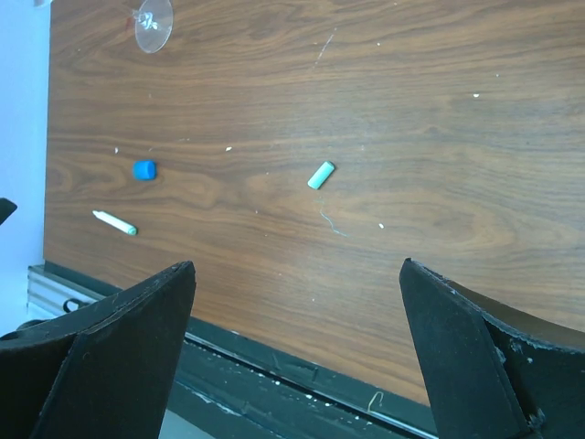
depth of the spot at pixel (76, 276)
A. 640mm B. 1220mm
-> A
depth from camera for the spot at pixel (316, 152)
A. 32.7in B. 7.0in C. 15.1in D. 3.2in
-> C
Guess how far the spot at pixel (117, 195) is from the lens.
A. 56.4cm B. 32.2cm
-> A
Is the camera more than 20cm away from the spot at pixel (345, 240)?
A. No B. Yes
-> B
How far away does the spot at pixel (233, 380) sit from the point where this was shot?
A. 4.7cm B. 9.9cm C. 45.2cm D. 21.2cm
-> C
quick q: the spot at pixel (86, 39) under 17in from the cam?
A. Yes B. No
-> B
